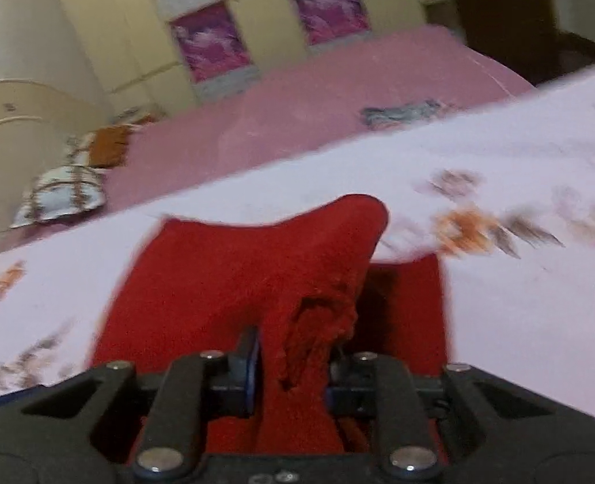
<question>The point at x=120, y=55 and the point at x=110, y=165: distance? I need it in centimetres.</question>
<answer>104</answer>
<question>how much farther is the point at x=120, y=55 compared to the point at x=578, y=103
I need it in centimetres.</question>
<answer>201</answer>
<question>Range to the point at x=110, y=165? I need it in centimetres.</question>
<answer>183</answer>
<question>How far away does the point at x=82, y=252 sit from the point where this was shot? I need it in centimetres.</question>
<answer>52</answer>
